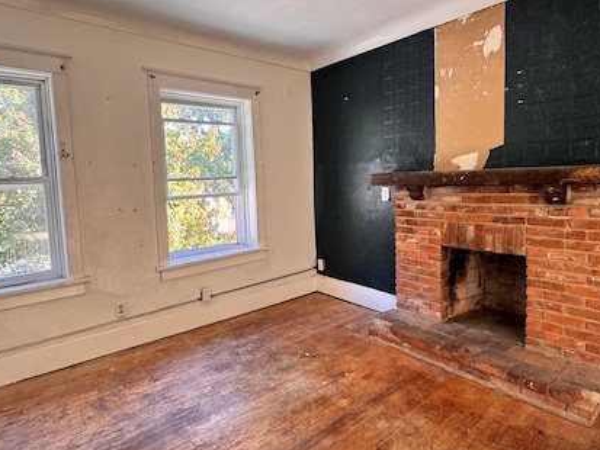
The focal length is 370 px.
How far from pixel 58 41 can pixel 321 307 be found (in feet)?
10.2

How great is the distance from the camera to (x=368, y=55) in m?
3.36

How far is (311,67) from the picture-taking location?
397cm

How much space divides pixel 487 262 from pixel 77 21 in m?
3.70

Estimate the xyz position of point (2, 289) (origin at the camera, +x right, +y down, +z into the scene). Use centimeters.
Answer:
(-198, 42, 253)

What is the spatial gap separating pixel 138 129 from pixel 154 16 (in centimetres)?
87

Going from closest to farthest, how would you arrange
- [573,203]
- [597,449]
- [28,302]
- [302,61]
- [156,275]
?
[597,449]
[573,203]
[28,302]
[156,275]
[302,61]

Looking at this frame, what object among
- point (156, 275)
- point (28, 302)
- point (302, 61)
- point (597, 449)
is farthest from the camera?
point (302, 61)

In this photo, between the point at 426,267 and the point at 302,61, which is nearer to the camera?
the point at 426,267

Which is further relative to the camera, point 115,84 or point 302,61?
point 302,61

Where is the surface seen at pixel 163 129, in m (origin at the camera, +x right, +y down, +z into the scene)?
(-1.14, -0.81, 3.09)

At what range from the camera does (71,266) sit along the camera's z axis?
274cm

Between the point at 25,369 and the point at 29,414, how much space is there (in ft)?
1.64

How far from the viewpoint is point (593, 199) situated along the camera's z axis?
2081mm

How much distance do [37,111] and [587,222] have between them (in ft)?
11.9

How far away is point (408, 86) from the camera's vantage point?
3.08m

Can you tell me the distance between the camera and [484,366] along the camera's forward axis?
2.29 m

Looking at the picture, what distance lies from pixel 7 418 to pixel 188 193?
75.8 inches

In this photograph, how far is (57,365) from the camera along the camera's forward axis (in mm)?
2725

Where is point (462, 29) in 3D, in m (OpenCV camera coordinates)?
(1.21, -1.45, 2.64)

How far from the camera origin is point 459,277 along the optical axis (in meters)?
3.03

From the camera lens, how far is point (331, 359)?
2710 millimetres
